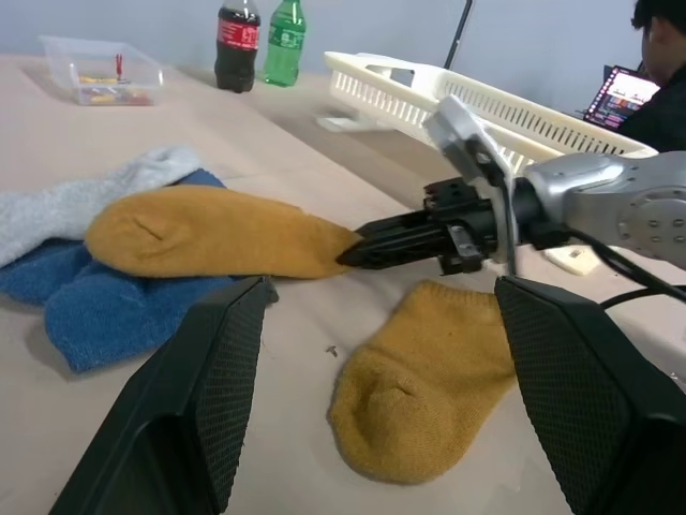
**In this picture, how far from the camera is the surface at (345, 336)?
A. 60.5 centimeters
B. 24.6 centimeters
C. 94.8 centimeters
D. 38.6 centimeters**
B

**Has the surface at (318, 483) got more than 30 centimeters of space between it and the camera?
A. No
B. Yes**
A

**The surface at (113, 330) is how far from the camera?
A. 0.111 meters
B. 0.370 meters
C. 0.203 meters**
C

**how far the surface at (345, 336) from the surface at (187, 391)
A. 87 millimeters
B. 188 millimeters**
B

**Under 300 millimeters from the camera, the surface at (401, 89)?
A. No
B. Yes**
A

